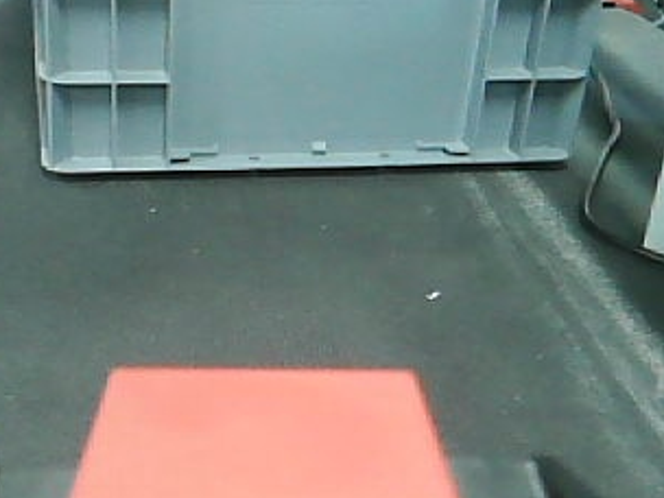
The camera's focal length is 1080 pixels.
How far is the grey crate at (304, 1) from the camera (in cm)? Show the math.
True size ≈ 39.6 cm
Edge pixels: (36, 1), (599, 1)
Size in pixels = 599 − 36 = 563 px
Depth = focal length × true size / size in pixels = 1080 × 39.6 / 563 = 76.0 cm
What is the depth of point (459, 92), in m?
0.799
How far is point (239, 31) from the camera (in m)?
0.755
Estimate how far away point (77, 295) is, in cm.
62.8
